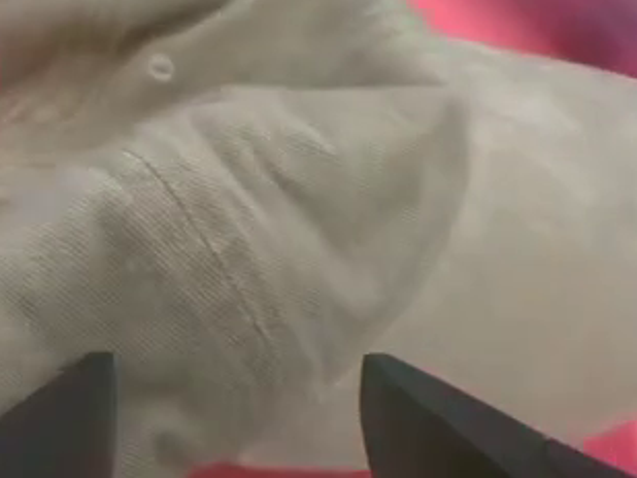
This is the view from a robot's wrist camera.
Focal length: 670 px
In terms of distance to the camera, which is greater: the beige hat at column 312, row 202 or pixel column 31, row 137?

Pixel column 31, row 137.

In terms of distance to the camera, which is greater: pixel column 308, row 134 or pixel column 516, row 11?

Pixel column 516, row 11.

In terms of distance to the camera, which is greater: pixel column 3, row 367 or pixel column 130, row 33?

Pixel column 130, row 33.

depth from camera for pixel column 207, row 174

About 4.5 in.

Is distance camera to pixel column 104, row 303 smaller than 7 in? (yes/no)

Yes.

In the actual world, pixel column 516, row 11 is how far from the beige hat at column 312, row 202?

About 8.2 in.

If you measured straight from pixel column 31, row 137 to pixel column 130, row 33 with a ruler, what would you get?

About 1.3 in.

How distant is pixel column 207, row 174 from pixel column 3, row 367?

About 1.9 in.

